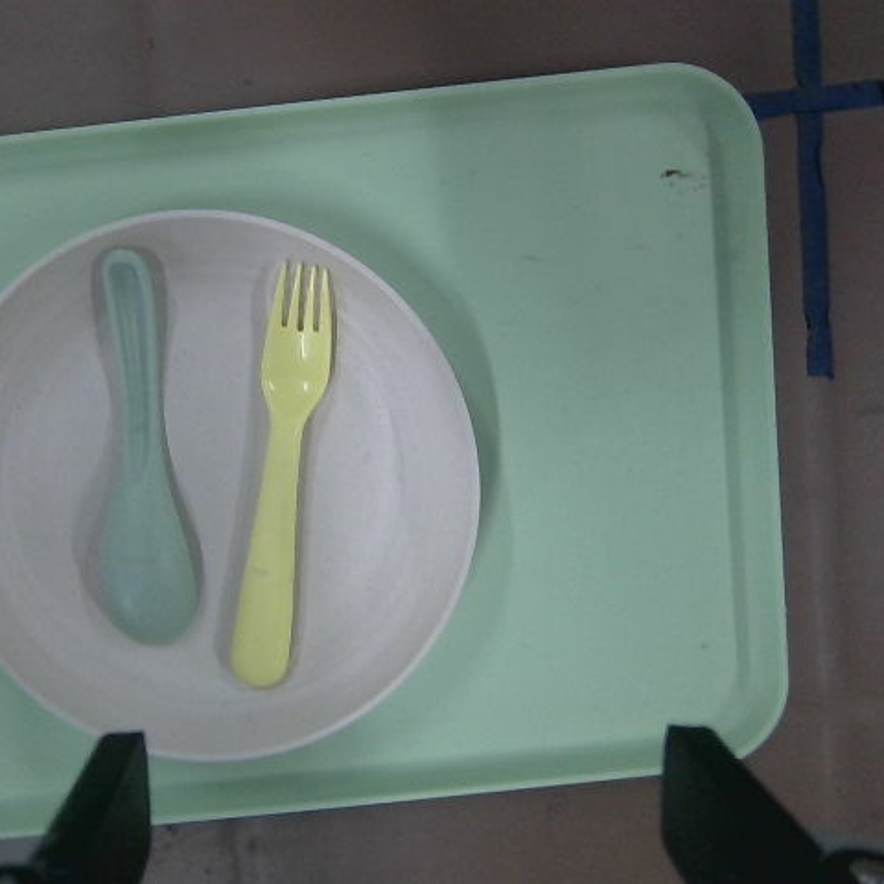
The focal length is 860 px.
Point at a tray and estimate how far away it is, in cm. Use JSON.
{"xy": [568, 225], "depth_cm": 32.3}
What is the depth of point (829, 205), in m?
0.32
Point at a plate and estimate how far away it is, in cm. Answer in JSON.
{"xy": [21, 459], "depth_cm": 32.5}
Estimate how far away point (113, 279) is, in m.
0.31
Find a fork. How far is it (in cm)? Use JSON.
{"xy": [299, 341], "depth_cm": 31.8}
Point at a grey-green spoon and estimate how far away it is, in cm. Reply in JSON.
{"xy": [146, 566], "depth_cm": 33.1}
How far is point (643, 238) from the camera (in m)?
0.32
